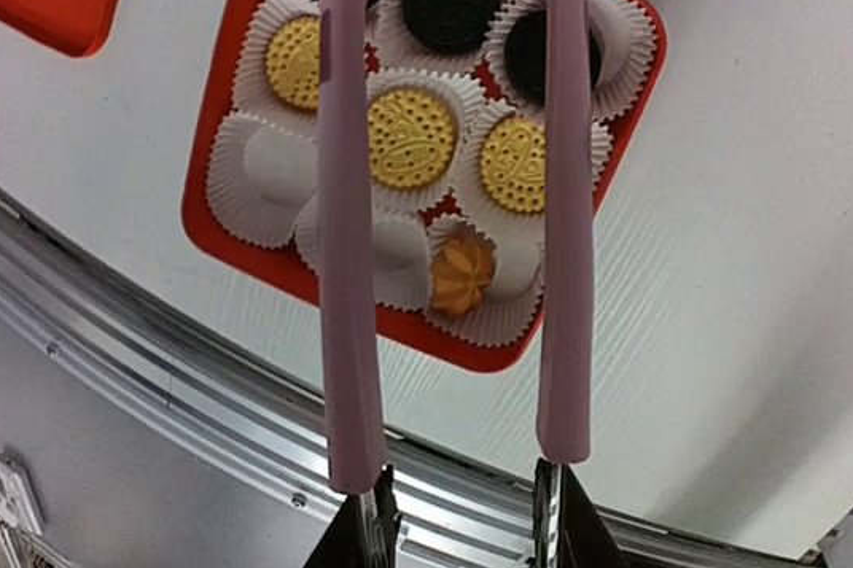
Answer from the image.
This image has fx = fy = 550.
To keep clear of the paper cup seen at [263, 167], should the operator jog the gripper to the right or left, as seen in the camera image? Format: JSON
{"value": "right"}
Suppose the paper cup seen at [263, 167] gets flicked horizontally so it leaves the picture as soon as possible. Does it go left or right? Format: JSON
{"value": "left"}
If this image loads line by line from the top down, which of the paper cup seen at [263, 167] or the golden cookie seen at [292, 59] appears on screen first? Format: JSON
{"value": "the golden cookie"}
